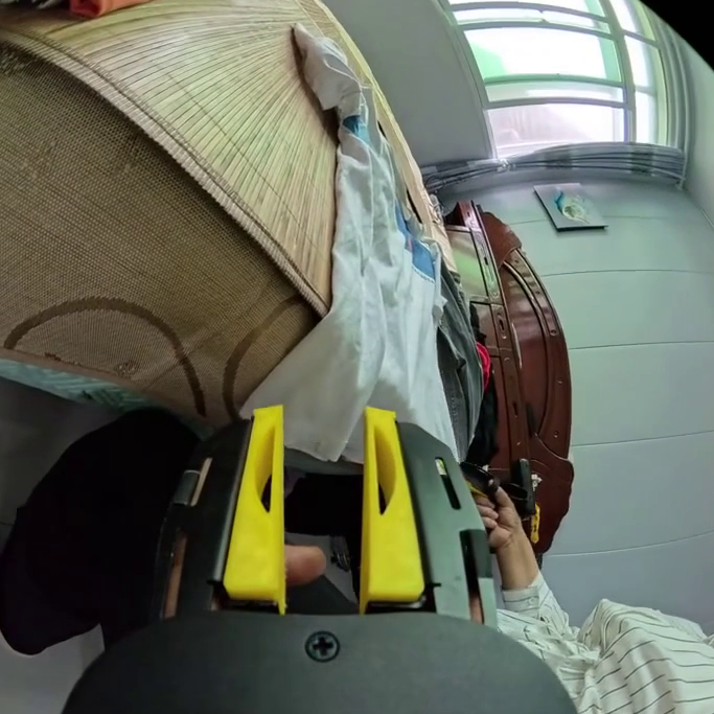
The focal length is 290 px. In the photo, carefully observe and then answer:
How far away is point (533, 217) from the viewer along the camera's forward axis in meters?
2.23

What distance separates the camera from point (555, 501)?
127.7 centimetres

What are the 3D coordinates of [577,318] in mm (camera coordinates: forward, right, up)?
(1751, 1528, 332)

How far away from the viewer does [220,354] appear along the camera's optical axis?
0.21m

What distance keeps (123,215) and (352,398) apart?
216mm

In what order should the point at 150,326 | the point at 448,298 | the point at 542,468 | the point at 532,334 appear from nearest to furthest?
the point at 150,326
the point at 448,298
the point at 542,468
the point at 532,334

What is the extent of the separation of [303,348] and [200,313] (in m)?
0.09

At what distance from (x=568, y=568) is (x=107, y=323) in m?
2.05

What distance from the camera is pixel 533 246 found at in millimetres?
2121

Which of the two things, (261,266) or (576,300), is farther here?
(576,300)

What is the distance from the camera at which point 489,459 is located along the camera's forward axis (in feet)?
3.38

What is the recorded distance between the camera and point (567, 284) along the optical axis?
6.160ft

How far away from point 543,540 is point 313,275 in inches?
68.38

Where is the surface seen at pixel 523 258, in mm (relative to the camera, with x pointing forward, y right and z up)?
(2061, 1278, 794)

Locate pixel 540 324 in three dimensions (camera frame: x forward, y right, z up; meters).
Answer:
(1.768, 1.214, 0.256)

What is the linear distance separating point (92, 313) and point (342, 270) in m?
0.20

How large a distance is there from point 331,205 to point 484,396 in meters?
1.00

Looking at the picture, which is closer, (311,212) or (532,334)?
(311,212)

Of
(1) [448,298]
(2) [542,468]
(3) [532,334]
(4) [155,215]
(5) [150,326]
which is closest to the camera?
(4) [155,215]

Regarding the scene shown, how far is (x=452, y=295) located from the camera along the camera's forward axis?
2.932 feet

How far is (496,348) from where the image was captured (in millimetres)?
1654

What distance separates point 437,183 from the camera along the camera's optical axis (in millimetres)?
2498

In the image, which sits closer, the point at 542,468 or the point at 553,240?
the point at 542,468
